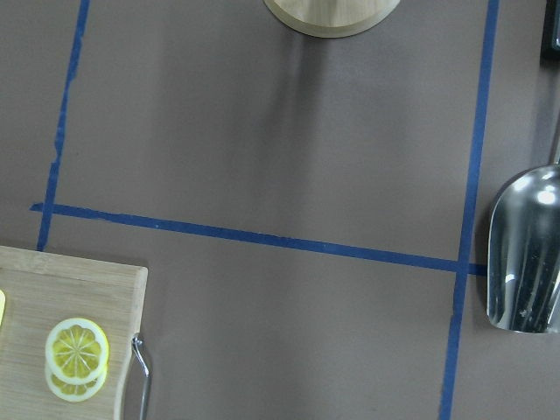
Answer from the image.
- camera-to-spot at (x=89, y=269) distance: 38 centimeters
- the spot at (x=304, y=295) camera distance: 38 centimeters
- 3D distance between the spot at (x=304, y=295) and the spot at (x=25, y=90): 35 centimeters
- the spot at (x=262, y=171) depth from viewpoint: 39 centimeters
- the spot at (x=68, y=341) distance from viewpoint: 37 centimeters
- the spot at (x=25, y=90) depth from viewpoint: 41 centimeters
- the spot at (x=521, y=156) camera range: 37 centimeters
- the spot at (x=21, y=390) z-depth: 37 centimeters
